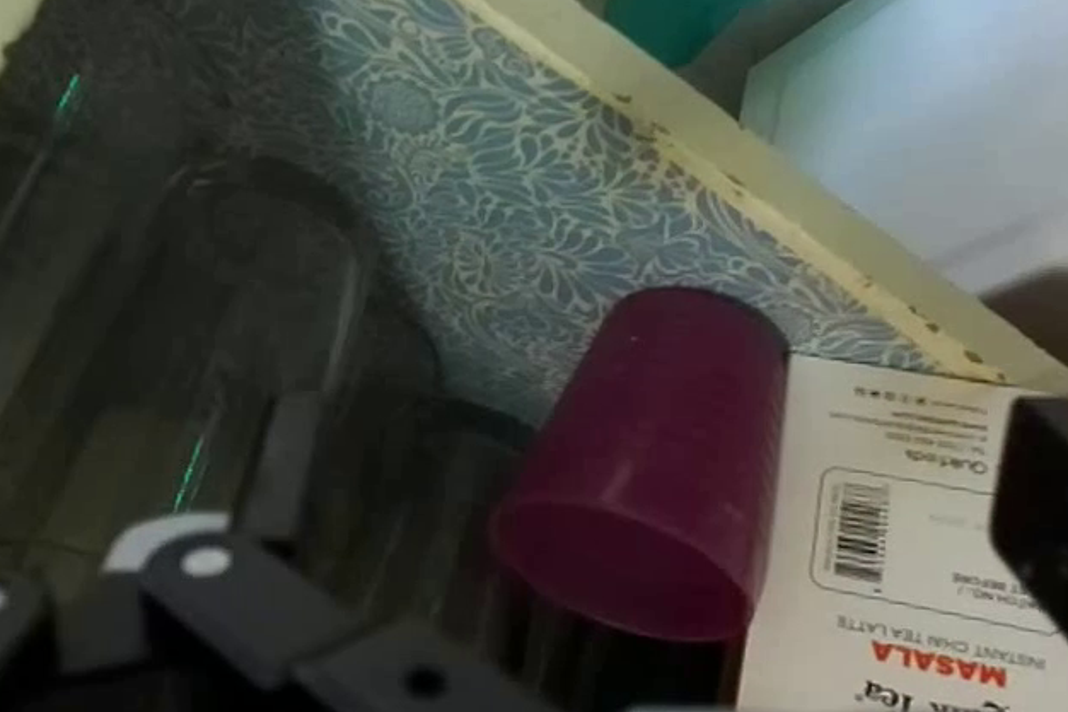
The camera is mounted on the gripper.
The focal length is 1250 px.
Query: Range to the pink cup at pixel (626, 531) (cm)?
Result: It's 35.5 cm away.
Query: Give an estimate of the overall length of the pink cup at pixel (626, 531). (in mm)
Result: It comes to about 106 mm.
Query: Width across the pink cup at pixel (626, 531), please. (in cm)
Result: 6.6 cm or so.
